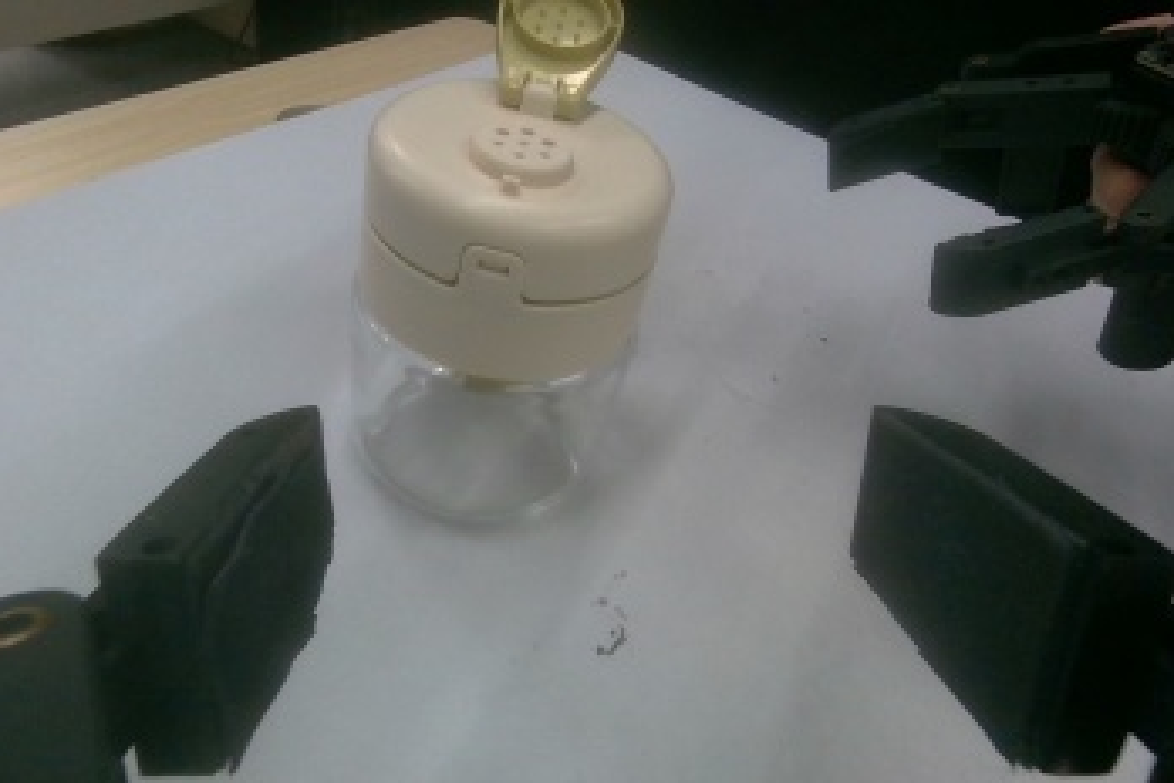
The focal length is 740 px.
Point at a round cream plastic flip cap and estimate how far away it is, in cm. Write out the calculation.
Location: (517, 177)
Endpoints: (370, 176), (669, 199)
Size in pixels = √((669 - 370)² + (199 - 176)²) = 300 px
Real size ≈ 7.2 cm
Distance = focal length × real size / size in pixels = 740 × 7.2 / 300 = 17.8 cm
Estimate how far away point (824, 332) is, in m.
0.35
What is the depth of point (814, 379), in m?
0.33
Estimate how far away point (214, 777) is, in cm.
17.6
